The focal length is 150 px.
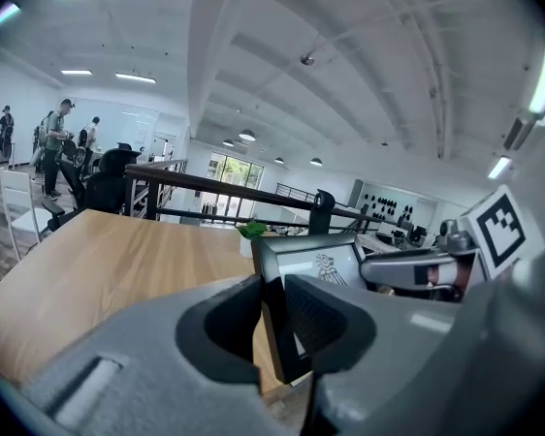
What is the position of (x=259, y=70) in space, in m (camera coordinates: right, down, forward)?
(-0.322, -3.562, 2.533)

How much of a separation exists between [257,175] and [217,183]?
631.5cm

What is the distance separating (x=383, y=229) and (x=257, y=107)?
5132 mm

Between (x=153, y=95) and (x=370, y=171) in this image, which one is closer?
(x=153, y=95)

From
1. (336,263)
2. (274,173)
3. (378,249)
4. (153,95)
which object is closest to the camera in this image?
(336,263)

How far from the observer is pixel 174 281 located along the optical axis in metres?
0.390

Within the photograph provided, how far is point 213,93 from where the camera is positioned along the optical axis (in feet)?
12.034

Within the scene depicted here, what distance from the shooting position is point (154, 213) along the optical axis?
2.451 ft

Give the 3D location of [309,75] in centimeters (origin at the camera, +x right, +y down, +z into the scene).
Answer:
(88.0, -330.7, 244.5)

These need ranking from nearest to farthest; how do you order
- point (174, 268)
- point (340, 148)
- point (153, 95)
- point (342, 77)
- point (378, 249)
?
point (174, 268) < point (378, 249) < point (342, 77) < point (153, 95) < point (340, 148)

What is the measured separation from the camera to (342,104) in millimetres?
3214

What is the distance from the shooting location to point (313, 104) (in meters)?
3.542

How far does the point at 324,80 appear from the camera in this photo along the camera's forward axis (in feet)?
8.232

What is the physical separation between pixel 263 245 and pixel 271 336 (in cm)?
7.7

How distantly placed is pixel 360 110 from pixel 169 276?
5.173m

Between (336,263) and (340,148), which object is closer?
(336,263)

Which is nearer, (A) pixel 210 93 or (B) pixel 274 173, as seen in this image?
(A) pixel 210 93

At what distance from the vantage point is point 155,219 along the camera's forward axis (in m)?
0.763

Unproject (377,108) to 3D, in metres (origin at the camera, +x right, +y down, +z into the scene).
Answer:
(2.792, -2.838, 2.727)

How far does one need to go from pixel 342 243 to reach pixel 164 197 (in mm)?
2574

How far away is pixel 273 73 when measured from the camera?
256.0 cm

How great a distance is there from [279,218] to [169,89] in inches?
265.53

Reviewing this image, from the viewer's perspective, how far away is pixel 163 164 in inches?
55.82
